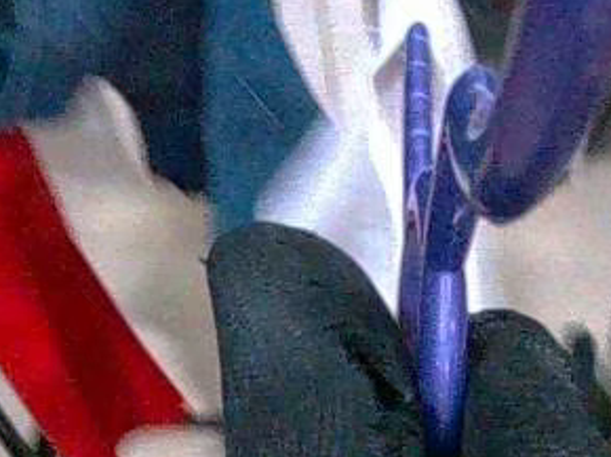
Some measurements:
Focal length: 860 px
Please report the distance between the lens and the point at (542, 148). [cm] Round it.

Depth: 6 centimetres.

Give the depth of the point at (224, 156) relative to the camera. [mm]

It's about 528 millimetres away.

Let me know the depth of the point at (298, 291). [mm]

About 79 millimetres from the camera.

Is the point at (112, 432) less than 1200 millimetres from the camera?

yes

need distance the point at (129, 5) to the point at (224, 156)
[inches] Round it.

4 inches or so.

